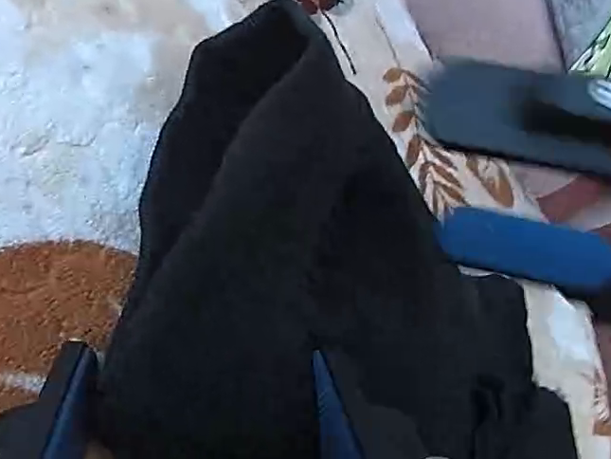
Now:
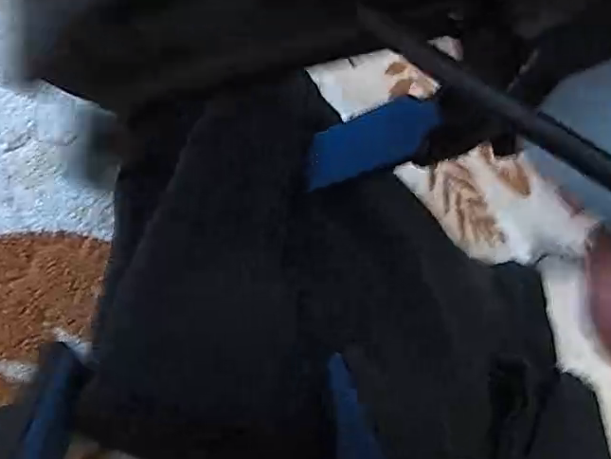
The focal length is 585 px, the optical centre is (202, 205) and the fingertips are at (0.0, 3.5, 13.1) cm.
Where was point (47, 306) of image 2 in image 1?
[65, 317]
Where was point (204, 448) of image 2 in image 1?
[209, 455]
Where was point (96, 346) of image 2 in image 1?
[114, 353]
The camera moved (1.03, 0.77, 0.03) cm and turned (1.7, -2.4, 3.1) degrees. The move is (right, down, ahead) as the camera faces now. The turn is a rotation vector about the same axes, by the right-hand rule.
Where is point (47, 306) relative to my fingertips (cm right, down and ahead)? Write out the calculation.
Same point in image 1: (65, 317)
Lens distortion: small
Corrected for the turn = (65, 317) rotated by (-1.7, 2.4, -3.1) degrees = (97, 341)
Parallax in x = 97 − 47 = 50 px
Pixels from centre = 97 − 202 = -105 px
Depth = (focal length × move right − pixels from centre × move ahead) ÷ parallax = (585 × 1.03 − (-105) × 0.03) ÷ 50 = (602.55 − (-3.15)) ÷ 50 = 605.7 ÷ 50 = 12.1 cm
Right of the camera = (x − centre x) × depth ÷ focal length = (47 − 202) × 12.1 ÷ 585 = -3.2 cm
Down from the camera = (y − centre y) × depth ÷ focal length = (306 − 205) × 12.1 ÷ 585 = 2.1 cm
From the fingertips = (right, down, depth) − fingertips = (-3.2, 2.1, 12.1) − (0.0, 3.5, 13.1) = (-3.2, -1.4, -1.0) cm
Between the fingers? maybe
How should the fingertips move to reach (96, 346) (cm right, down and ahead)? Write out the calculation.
Same point in image 1: (114, 353)
Lens distortion: small
Corrected for the turn = (114, 353) rotated by (-1.7, 2.4, -3.1) degrees = (147, 375)
Parallax in x = 147 − 96 = 51 px
Pixels from centre = 147 − 202 = -55 px
Depth = (focal length × move right − pixels from centre × move ahead) ÷ parallax = (585 × 1.03 − (-55) × 0.03) ÷ 51 = (602.55 − (-1.65)) ÷ 51 = 604.2 ÷ 51 = 11.8 cm
Right of the camera = (x − centre x) × depth ÷ focal length = (96 − 202) × 11.8 ÷ 585 = -2.1 cm
Down from the camera = (y − centre y) × depth ÷ focal length = (346 − 205) × 11.8 ÷ 585 = 2.8 cm
From the fingertips = (right, down, depth) − fingertips = (-2.1, 2.8, 11.8) − (0.0, 3.5, 13.1) = (-2.1, -0.7, -1.3) cm
Between the fingers? maybe
